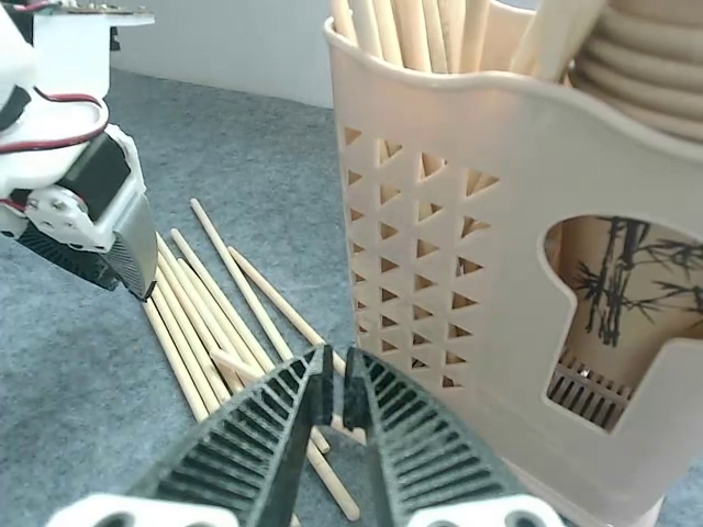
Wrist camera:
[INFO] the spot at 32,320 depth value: 27.2 cm
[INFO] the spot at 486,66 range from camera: 19.5 cm
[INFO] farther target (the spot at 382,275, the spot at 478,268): The spot at 382,275
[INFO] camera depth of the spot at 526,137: 11.8 cm
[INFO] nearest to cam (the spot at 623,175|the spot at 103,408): The spot at 623,175
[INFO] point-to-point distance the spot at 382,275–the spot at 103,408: 14.8 cm
